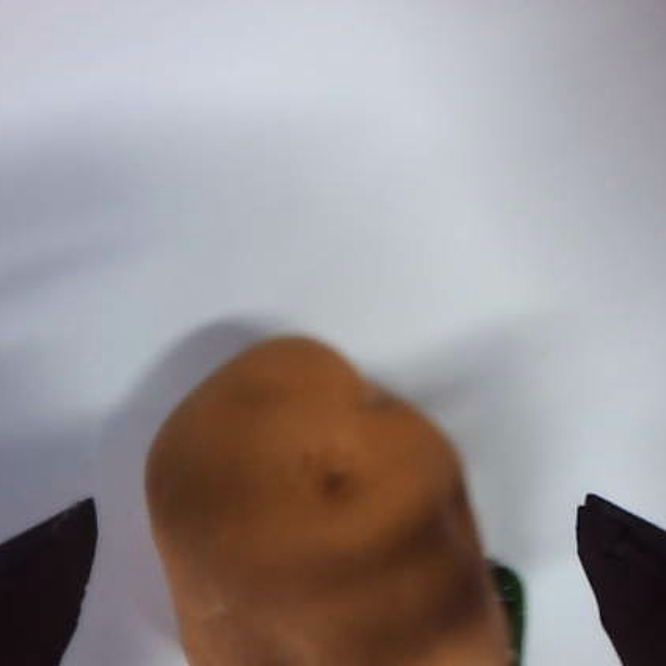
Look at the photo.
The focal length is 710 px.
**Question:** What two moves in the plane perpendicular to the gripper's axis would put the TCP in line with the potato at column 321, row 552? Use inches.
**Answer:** left 0.2, then down 0.2

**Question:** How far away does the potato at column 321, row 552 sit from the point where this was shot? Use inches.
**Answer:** 5.1

